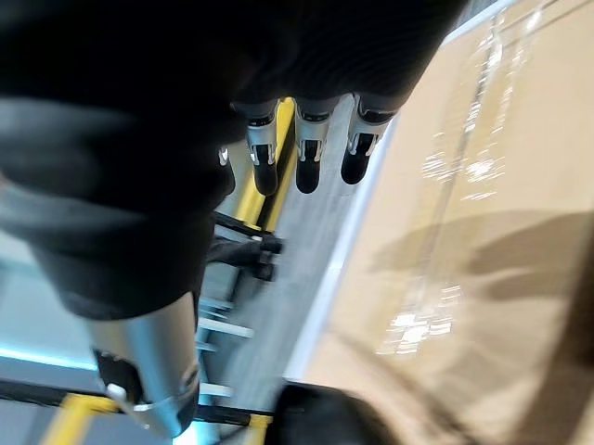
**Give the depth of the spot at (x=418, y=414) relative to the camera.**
191 millimetres

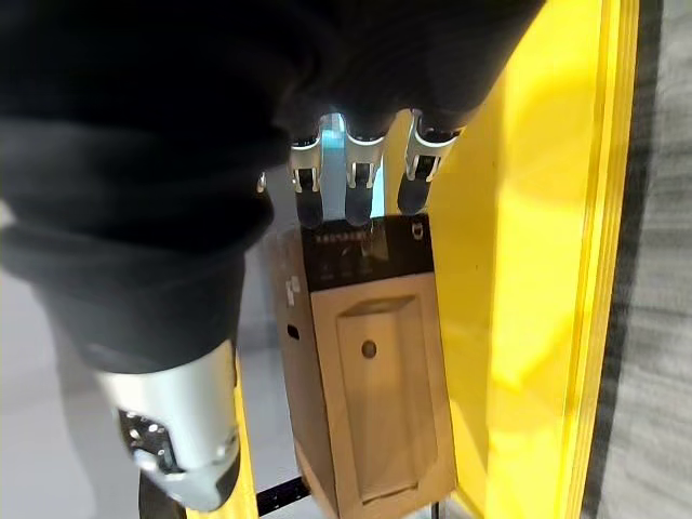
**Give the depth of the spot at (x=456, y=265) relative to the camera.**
565 millimetres

